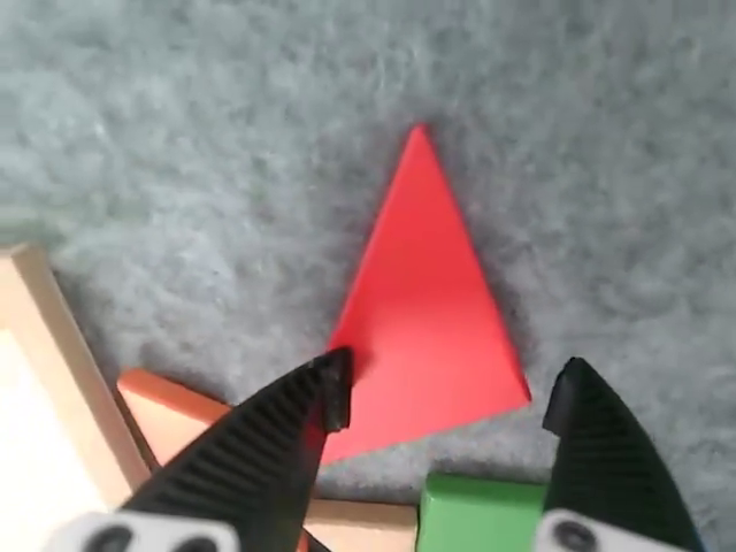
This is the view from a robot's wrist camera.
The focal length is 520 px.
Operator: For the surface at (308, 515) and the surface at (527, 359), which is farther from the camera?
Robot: the surface at (308, 515)
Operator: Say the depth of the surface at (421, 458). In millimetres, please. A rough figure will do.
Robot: Around 138 mm.
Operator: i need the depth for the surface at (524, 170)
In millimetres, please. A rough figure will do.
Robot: About 104 mm from the camera.
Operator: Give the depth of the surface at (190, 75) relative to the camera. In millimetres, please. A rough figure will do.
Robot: Around 99 mm.
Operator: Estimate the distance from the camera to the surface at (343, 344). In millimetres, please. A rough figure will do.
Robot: 125 mm, roughly.
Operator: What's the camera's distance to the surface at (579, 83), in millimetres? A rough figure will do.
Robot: Estimated at 97 mm.
